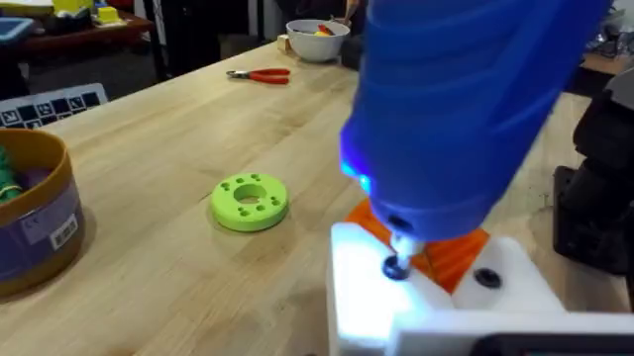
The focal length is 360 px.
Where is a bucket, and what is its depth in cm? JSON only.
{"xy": [29, 214], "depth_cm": 28.3}
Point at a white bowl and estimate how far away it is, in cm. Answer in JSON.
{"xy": [317, 40], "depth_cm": 81.2}
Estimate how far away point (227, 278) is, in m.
0.35
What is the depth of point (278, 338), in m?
0.30
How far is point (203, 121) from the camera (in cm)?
60.0
